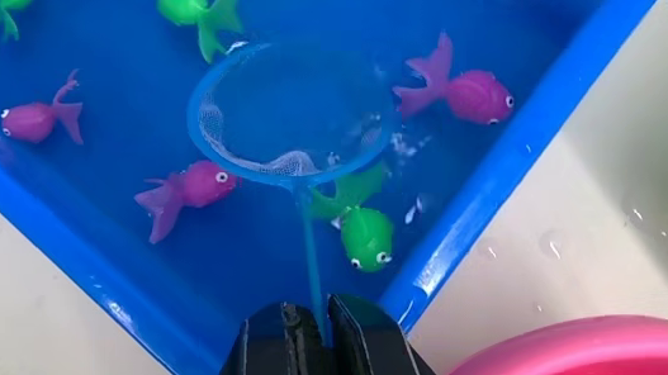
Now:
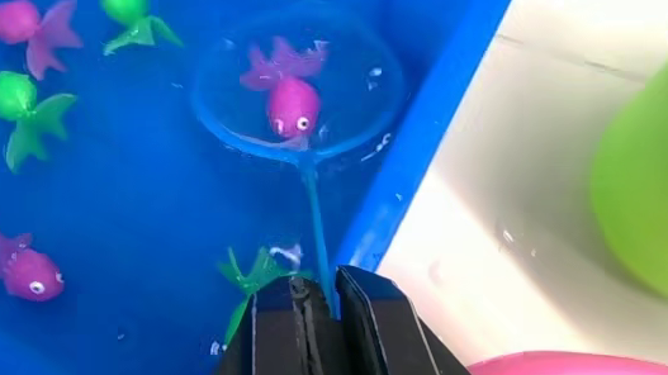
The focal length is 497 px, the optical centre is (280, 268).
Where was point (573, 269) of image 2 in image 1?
out of view
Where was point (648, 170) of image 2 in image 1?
out of view
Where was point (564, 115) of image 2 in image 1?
out of view
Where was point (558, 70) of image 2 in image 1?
out of view
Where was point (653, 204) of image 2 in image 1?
out of view
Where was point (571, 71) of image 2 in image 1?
out of view
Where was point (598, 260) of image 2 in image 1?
out of view
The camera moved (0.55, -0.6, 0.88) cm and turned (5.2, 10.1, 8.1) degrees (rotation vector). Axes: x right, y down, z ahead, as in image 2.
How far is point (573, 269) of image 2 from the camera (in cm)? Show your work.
Same point in image 1: out of view, so can't triangulate
Depth ≈ 19.5 cm
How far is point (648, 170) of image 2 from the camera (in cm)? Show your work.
Same point in image 1: out of view, so can't triangulate
Depth ≈ 16.3 cm
